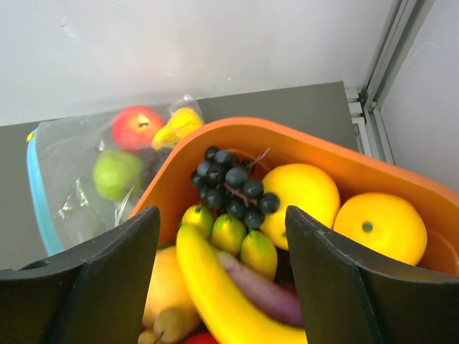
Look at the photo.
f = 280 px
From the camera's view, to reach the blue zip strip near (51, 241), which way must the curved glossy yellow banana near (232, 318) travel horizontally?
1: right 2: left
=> 2
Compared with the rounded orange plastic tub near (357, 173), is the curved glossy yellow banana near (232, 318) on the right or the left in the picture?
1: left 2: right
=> 1
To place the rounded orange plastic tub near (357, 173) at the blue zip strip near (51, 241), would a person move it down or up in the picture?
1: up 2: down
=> 2
